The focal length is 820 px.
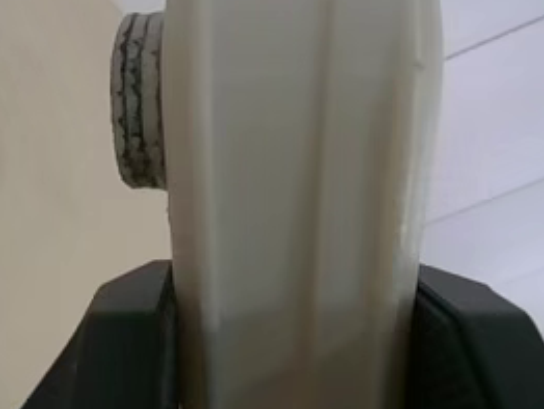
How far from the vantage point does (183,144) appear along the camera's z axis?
0.257 feet

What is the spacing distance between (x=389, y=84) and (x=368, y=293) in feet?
0.066

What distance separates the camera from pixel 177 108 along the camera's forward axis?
0.258ft

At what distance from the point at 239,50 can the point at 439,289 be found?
0.100 feet

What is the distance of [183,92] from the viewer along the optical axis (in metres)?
0.078

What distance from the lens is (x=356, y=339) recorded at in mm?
81

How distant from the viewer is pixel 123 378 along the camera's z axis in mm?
69

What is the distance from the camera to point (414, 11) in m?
0.078

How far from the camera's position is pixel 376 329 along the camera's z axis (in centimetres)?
8.1

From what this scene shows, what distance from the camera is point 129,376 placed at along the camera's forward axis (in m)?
0.069

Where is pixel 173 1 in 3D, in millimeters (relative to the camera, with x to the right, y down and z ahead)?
(-10, -20, 80)

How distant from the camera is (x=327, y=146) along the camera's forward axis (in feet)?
0.256

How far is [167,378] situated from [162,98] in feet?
0.089

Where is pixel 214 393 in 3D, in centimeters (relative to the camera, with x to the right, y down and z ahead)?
(-0.6, 2.0, 8.5)

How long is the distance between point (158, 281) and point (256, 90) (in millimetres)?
23

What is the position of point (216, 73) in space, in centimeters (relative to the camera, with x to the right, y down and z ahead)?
(-0.5, -1.2, 7.8)

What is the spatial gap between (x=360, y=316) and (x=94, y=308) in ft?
0.085

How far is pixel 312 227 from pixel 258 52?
17mm
